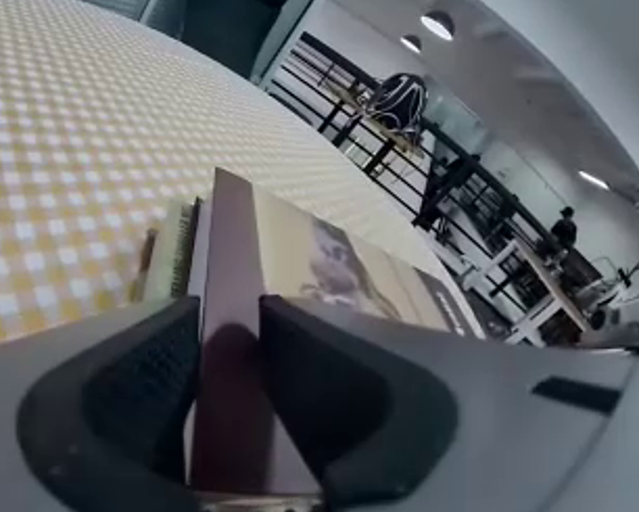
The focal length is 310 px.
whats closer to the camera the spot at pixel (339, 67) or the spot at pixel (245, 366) It's the spot at pixel (245, 366).
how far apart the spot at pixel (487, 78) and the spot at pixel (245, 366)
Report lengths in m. Roughly 4.56 metres in a straight line.
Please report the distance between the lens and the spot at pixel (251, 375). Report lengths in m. Roughly 0.12 metres.
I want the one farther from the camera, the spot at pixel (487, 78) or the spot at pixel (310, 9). The spot at pixel (487, 78) is further away.
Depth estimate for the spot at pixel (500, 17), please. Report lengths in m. Maybe 2.28 metres.
